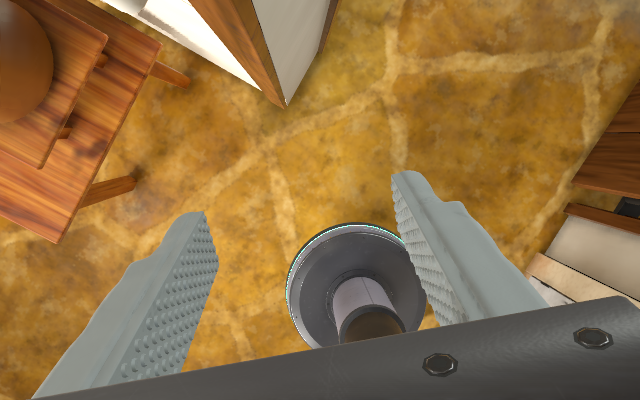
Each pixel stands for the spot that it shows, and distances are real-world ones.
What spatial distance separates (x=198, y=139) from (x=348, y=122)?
0.50m

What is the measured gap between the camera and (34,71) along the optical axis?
0.80 meters

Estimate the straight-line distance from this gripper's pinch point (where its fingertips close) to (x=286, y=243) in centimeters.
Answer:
149.2

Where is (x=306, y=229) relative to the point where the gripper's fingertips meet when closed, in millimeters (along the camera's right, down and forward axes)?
(-40, 93, 1478)

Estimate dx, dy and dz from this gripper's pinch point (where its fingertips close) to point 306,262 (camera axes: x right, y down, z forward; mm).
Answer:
(-33, 174, 1223)

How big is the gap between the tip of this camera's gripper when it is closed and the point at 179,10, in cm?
55.2

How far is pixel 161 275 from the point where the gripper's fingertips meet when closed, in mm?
64

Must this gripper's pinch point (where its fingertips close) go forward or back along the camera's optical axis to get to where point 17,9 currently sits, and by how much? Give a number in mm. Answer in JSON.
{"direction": "forward", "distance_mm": 616}

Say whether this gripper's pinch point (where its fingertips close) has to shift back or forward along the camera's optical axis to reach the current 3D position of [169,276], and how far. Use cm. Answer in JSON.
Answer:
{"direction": "back", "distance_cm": 4.8}

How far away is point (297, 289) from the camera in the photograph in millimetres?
1415

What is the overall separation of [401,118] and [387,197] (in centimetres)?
27.1

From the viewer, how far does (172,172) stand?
1616 millimetres

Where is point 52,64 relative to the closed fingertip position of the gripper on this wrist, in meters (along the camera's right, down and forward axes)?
(-0.465, -0.247, 0.669)

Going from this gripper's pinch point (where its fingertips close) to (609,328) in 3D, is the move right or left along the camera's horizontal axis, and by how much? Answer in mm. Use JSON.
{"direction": "right", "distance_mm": 46}

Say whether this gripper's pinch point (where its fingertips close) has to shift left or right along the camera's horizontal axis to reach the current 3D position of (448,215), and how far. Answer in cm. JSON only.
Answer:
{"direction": "right", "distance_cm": 4.3}

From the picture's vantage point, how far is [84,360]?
0.10 meters

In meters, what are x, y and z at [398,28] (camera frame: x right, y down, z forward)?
(0.257, -0.562, 1.587)

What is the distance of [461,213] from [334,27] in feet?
5.08

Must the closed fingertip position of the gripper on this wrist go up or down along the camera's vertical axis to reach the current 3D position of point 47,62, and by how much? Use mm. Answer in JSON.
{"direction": "up", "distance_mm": 245}

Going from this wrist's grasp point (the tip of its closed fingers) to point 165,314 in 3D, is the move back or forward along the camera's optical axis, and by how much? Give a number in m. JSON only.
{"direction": "back", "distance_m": 0.058}
